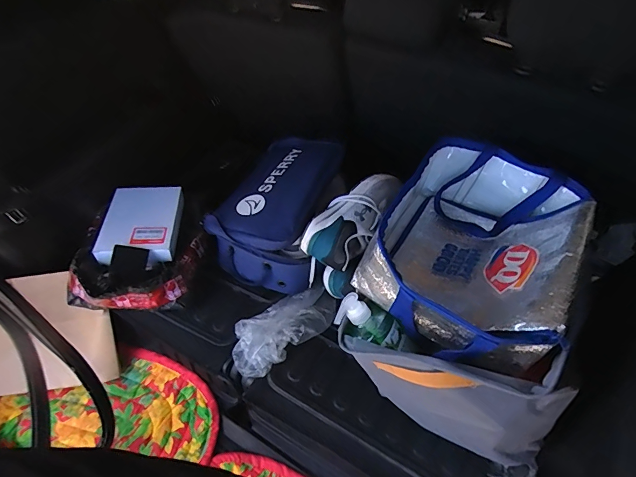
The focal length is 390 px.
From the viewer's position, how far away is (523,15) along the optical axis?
724 mm

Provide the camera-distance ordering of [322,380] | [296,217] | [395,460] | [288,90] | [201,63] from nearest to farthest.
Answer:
1. [395,460]
2. [322,380]
3. [296,217]
4. [201,63]
5. [288,90]

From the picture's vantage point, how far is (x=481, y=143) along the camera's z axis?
737 mm

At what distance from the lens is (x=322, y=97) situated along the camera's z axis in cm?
157.6

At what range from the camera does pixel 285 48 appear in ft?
4.665

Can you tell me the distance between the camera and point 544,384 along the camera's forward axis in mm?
507

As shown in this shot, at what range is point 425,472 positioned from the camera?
0.631 meters

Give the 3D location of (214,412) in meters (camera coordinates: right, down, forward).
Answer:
(-0.227, 0.377, 0.831)

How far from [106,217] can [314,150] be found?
517 millimetres

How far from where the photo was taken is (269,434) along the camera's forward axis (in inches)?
32.54

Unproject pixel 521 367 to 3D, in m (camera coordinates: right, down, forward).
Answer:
(0.278, 0.178, 0.553)

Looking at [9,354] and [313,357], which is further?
[9,354]

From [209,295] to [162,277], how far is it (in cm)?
11.1

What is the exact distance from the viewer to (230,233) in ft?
2.595

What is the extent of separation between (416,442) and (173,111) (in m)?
1.129

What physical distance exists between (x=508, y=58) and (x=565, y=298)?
488mm

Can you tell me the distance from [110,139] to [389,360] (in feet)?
2.662

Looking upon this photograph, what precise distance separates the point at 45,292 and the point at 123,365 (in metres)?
0.250

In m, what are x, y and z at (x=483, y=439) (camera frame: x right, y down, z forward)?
(0.242, 0.296, 0.587)

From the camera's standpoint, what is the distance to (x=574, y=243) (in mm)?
588

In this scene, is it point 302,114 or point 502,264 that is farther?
point 302,114

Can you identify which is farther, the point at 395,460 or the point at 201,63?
the point at 201,63

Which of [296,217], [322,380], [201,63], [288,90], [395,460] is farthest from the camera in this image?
[288,90]
